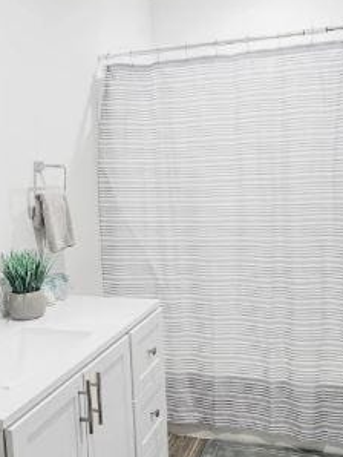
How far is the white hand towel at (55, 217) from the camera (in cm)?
193.4
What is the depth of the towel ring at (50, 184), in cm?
197.9
